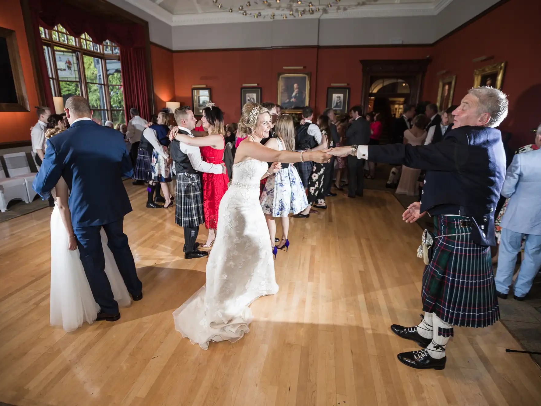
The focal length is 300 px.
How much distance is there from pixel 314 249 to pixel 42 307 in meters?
2.86

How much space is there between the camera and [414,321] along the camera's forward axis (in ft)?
8.29

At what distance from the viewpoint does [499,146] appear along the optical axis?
5.29ft

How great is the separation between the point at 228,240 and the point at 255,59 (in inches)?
347

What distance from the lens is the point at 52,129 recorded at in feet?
7.95

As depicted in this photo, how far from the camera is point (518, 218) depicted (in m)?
2.60

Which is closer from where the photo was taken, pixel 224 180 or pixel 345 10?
pixel 224 180

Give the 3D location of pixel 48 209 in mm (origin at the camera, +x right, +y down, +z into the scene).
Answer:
(-3887, 106, 5505)

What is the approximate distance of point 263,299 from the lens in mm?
2857

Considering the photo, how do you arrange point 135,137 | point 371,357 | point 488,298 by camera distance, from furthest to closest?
point 135,137, point 371,357, point 488,298

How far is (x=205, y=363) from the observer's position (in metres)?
2.12

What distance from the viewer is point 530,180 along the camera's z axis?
2.52m

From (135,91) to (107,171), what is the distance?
768cm

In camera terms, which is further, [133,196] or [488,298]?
[133,196]

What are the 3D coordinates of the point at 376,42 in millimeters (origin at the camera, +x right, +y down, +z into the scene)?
(3136, -4718, 8812)

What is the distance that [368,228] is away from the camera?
461 cm

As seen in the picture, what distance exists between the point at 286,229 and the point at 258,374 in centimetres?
192

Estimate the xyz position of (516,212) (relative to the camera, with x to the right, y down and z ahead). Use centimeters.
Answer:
(219, 9, 261)

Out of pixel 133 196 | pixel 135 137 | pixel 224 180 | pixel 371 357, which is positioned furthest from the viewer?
pixel 135 137

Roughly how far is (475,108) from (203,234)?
3.63 m

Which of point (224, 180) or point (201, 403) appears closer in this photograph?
point (201, 403)

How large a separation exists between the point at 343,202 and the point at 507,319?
3646mm

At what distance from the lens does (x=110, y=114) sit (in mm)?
8880
